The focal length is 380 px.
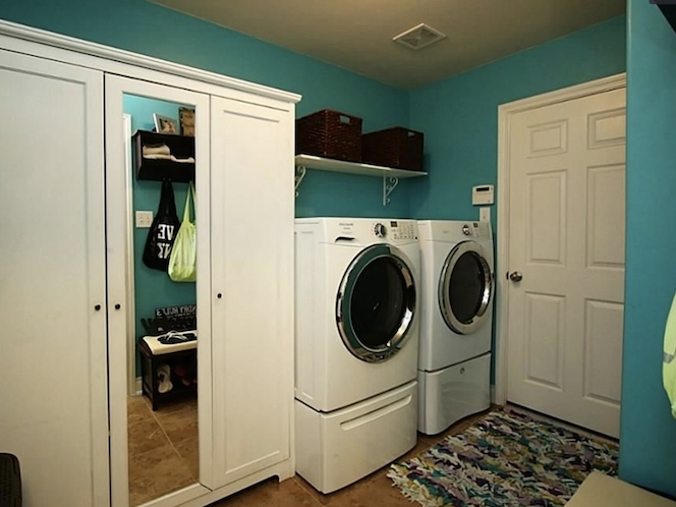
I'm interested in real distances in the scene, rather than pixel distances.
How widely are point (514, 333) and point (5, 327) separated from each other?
2785 mm

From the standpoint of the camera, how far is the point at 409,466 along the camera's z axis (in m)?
2.03

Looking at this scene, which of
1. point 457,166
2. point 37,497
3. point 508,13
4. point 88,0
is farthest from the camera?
point 457,166

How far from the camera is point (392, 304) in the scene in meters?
2.10

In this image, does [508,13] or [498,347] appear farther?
[498,347]

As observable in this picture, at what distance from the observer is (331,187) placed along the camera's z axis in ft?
8.89

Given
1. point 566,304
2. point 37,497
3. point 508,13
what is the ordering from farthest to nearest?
1. point 566,304
2. point 508,13
3. point 37,497

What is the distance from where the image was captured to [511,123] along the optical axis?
8.79ft

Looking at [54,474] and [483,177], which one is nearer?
[54,474]

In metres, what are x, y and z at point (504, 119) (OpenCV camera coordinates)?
(1.14, -0.92, 2.69)

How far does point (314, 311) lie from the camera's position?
5.97 feet

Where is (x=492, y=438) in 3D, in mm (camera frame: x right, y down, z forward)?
(906, 1094, 2305)

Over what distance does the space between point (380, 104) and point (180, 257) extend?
2132 millimetres

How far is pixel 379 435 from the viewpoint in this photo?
197 centimetres

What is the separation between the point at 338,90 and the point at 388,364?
1.92 metres

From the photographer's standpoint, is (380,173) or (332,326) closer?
(332,326)

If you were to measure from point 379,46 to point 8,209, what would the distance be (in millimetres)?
2164

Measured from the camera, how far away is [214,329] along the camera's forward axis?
1.62 metres

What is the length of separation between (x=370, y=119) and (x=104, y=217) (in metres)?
2.16

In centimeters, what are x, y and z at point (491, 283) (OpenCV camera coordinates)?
(103, 20, 264)

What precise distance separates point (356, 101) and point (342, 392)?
209 centimetres

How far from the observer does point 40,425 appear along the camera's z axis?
125 centimetres

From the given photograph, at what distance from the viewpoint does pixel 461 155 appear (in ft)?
9.54
